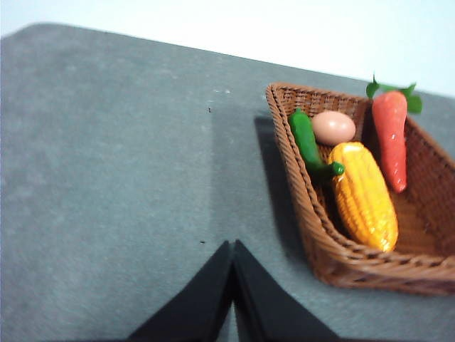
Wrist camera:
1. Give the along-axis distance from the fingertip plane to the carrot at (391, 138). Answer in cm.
28.2 centimetres.
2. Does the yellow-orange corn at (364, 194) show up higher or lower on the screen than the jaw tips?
Higher.
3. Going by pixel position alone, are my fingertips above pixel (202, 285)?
Yes.
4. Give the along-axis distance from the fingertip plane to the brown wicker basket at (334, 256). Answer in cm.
7.5 centimetres.
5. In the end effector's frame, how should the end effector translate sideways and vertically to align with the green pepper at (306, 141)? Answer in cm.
Right 8.4 centimetres; down 2.7 centimetres.
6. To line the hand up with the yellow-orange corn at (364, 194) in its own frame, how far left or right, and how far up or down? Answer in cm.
Right 11.3 centimetres; down 4.6 centimetres.
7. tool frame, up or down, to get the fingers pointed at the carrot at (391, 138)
Down.
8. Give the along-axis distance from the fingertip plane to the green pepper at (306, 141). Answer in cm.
25.6 centimetres.
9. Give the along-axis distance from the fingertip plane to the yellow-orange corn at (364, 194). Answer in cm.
15.0 centimetres.
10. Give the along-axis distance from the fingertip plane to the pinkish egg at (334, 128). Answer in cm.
30.5 centimetres.
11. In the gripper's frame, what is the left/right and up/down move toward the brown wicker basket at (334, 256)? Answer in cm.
Right 6.6 centimetres; down 5.6 centimetres.
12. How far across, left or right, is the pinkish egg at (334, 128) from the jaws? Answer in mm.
Right 130 millimetres.
